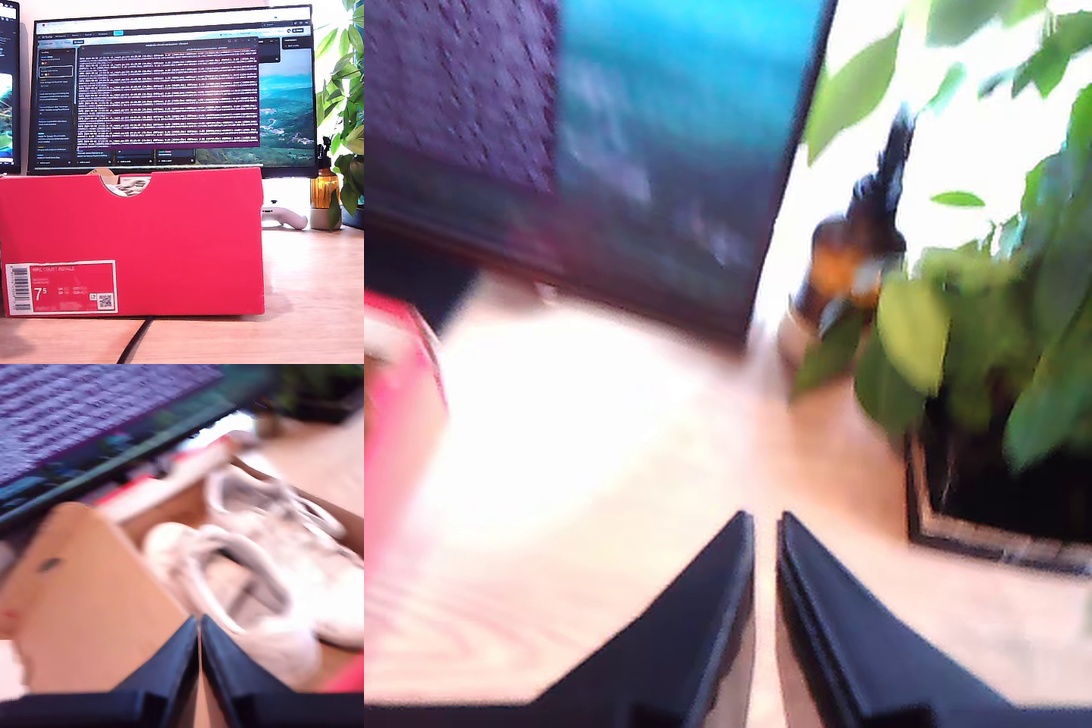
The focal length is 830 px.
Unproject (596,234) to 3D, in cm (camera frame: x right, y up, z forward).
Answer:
(-6.1, 6.0, 38.7)

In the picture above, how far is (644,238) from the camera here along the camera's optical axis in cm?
38.1

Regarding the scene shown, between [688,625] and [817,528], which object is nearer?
[688,625]

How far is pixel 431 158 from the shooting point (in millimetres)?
381

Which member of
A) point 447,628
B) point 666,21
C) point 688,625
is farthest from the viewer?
point 447,628

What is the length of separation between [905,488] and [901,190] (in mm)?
181

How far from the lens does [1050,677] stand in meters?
0.452

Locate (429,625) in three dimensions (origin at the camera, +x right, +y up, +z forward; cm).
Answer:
(-14.9, -13.1, 42.6)

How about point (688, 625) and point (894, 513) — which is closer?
point (688, 625)

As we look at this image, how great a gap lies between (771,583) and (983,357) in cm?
18.1

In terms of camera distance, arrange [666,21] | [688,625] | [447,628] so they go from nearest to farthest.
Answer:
[688,625], [666,21], [447,628]

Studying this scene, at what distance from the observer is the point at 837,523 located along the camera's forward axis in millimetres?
489

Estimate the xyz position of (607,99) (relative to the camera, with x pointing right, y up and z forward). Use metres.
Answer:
(-0.048, 0.105, 0.333)

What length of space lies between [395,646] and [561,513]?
0.103 metres

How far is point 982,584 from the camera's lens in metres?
0.478

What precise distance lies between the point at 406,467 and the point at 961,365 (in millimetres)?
286

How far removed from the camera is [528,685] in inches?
16.36

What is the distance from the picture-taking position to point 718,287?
1.281 feet

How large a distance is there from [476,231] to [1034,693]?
373 mm

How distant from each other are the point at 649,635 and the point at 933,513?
0.386 m

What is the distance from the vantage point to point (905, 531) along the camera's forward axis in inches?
19.34

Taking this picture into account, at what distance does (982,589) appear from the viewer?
47.6 centimetres
